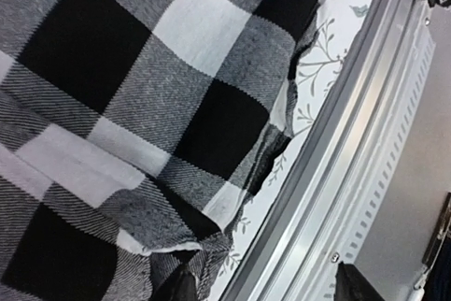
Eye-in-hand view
How far ahead along the tool axis is the check cloth @ (142, 27) from the TCP?
a) 59.5 centimetres
b) 13.5 centimetres
c) 6.4 centimetres
d) 28.4 centimetres
Answer:
c)
Compute the x-y correction (gripper frame, no approach) needed to point the gripper at the check cloth @ (142, 27).
a) 5.2 centimetres to the left, then 6.8 centimetres up
b) 5.2 centimetres to the left, then 6.8 centimetres down
c) 5.2 centimetres to the right, then 6.8 centimetres down
d) 5.2 centimetres to the right, then 6.8 centimetres up
Answer:
a)
